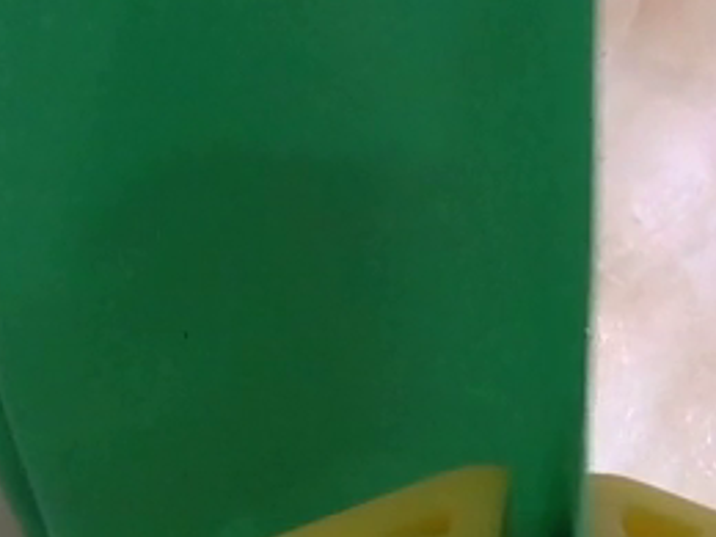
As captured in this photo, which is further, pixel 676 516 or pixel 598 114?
pixel 598 114

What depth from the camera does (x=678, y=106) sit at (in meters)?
0.121

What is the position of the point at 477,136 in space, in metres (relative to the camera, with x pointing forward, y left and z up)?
(0.110, -0.012, 0.013)

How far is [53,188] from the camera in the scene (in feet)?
0.316

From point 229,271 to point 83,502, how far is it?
23 millimetres

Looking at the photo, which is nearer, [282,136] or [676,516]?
[676,516]

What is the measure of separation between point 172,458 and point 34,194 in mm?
27

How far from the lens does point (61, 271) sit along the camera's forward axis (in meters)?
0.098

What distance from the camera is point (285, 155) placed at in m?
0.103

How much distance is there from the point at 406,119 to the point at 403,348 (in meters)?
0.023

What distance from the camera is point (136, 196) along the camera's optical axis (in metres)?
0.099

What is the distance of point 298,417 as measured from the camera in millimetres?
109

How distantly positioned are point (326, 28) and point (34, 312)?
3.5cm

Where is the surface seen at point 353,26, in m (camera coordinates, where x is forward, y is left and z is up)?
(0.102, 0.000, 0.023)

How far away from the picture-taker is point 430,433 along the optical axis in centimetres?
11.5

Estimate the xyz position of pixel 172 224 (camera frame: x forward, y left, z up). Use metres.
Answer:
(0.101, 0.016, 0.004)

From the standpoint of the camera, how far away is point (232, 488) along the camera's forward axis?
0.356 ft

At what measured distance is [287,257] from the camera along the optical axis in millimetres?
106

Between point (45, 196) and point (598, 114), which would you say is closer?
point (45, 196)
